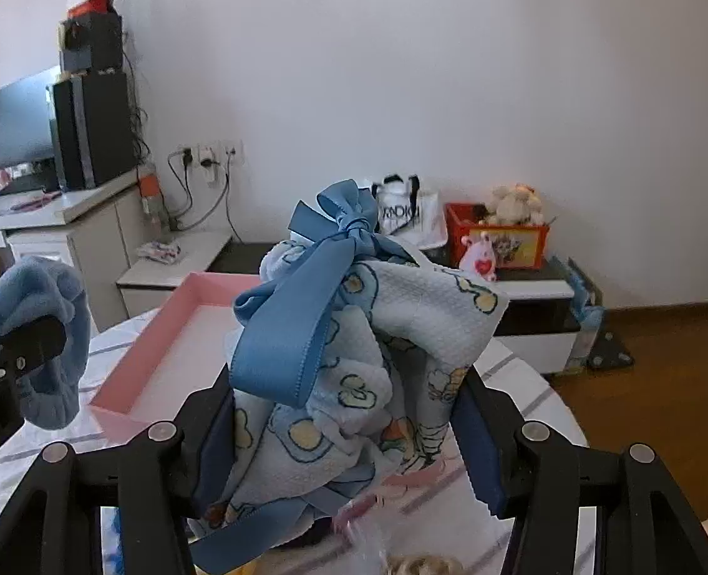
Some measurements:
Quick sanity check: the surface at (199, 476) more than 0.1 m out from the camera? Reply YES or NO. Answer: NO
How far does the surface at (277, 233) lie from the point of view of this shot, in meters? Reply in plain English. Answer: The distance from the camera to the surface at (277, 233) comes out to 1.440 m.
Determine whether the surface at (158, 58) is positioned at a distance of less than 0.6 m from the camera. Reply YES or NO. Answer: NO
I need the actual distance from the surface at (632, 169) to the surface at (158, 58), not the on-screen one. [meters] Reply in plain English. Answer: The distance from the surface at (632, 169) to the surface at (158, 58) is 1.955 m.
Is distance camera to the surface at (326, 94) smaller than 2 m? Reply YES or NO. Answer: YES
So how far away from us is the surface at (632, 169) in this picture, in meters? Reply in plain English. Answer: From the viewpoint of this photo, the surface at (632, 169) is 1.259 m away.
